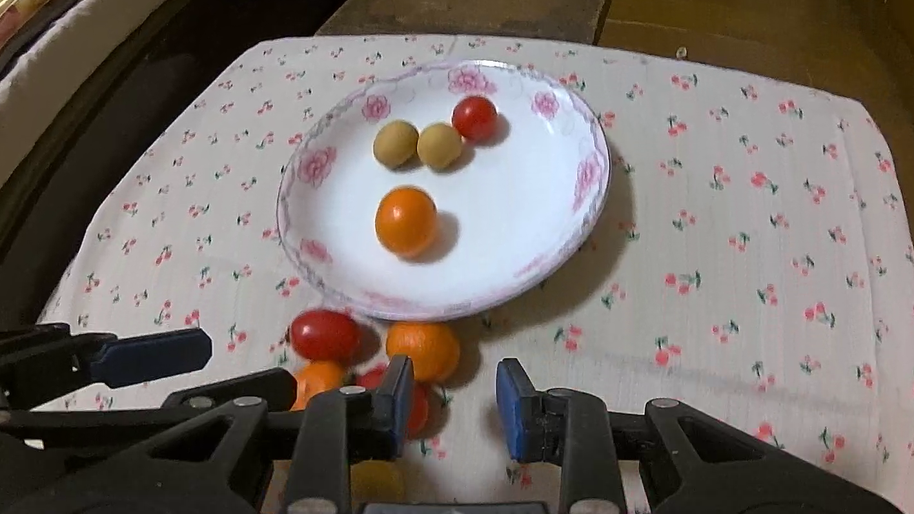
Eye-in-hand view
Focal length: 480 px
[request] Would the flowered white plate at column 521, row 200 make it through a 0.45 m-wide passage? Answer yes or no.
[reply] Yes
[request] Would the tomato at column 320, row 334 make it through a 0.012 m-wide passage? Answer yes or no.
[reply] No
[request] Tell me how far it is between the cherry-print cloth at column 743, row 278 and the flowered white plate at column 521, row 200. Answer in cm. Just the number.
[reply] 13.1
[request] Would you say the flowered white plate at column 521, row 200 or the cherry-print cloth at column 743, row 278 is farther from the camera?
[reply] flowered white plate
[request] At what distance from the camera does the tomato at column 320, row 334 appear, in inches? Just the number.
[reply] 8.8
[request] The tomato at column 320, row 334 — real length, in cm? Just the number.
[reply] 3.5
